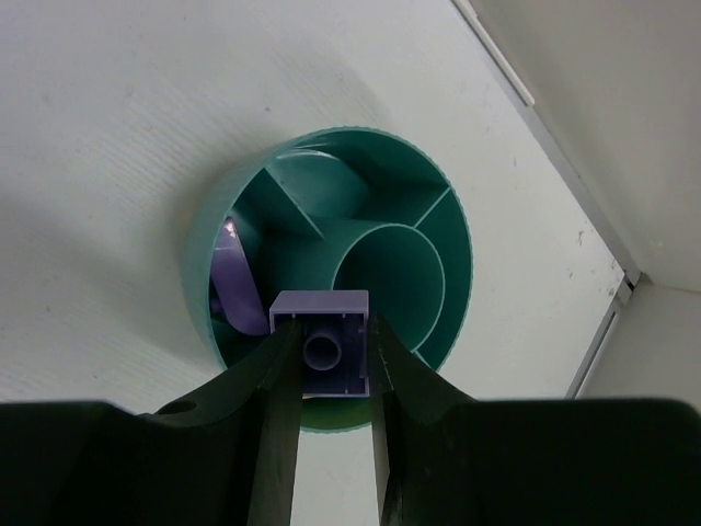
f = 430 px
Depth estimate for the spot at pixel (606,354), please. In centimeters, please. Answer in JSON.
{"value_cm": 55.0}
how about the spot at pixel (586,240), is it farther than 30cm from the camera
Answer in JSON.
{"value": true}
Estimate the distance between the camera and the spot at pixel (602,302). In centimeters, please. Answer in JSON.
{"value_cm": 50.2}
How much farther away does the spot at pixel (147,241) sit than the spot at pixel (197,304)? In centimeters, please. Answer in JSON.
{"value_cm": 5.3}
